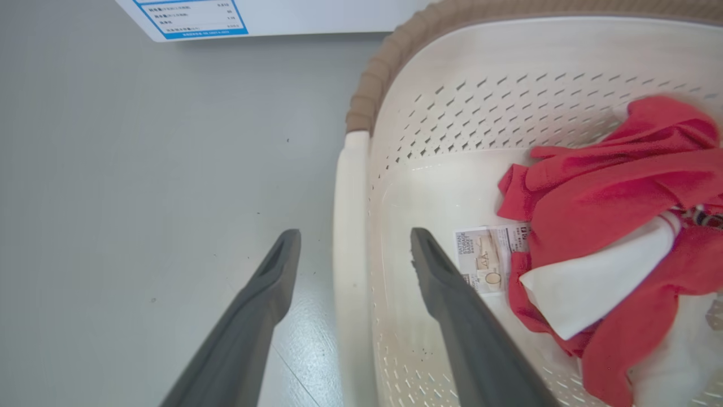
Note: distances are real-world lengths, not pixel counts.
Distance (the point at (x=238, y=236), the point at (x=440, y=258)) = 0.19m.
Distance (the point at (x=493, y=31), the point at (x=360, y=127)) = 0.08m.
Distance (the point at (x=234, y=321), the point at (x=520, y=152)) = 0.26m.
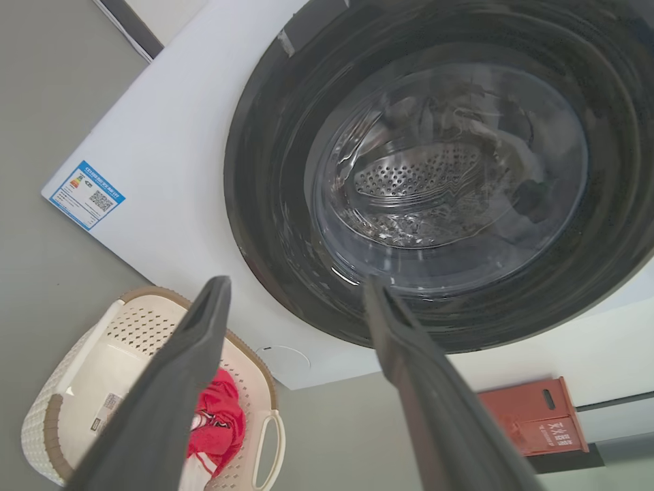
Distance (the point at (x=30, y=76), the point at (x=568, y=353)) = 1.76m.
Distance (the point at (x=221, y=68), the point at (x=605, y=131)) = 0.37m.
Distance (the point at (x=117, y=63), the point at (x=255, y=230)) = 0.60m.
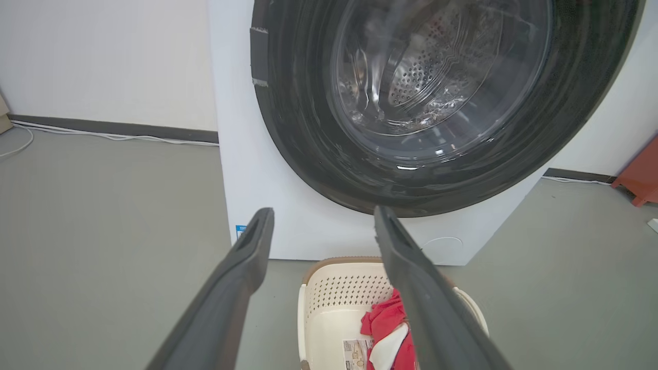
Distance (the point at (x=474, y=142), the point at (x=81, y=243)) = 0.87m.
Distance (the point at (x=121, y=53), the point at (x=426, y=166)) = 1.00m.
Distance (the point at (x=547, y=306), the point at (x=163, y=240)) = 0.96m.
